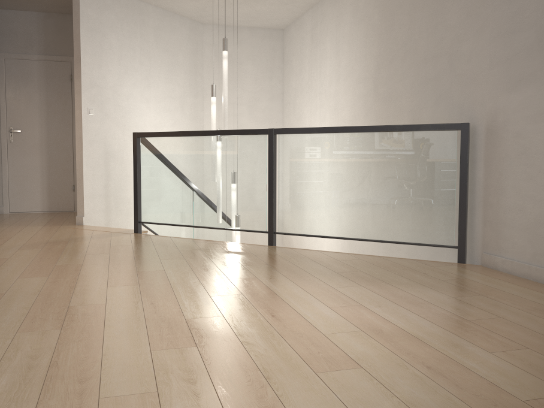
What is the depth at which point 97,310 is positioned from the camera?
2617 mm

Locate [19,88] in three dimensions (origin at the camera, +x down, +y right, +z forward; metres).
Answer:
(-1.54, -3.38, 7.06)

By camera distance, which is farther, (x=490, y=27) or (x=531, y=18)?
(x=490, y=27)

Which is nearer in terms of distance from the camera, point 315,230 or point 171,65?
point 315,230

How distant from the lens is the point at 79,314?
2.56 metres

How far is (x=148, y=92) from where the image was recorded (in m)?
6.73

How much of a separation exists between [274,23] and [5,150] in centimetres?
411

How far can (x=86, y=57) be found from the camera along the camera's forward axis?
230 inches

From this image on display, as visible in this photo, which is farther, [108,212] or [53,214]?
[53,214]

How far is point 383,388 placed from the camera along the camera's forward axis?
68.7 inches

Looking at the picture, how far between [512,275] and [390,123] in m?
1.99

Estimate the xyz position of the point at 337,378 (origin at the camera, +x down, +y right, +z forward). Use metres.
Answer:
(0.59, 0.22, 1.82)

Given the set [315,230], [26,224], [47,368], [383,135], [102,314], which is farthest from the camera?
[26,224]

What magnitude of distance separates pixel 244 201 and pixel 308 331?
2478mm

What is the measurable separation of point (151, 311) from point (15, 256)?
2.00 metres

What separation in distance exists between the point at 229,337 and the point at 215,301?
0.57 meters

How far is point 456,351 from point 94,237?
12.4 feet

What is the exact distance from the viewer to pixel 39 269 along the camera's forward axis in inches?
140

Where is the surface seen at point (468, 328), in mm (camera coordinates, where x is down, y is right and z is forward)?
(549, 869, 2368)

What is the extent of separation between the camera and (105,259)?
395 cm

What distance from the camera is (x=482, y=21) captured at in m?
3.68

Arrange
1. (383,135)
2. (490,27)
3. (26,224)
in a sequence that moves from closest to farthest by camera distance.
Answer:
1. (490,27)
2. (383,135)
3. (26,224)

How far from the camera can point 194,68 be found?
7.54 metres
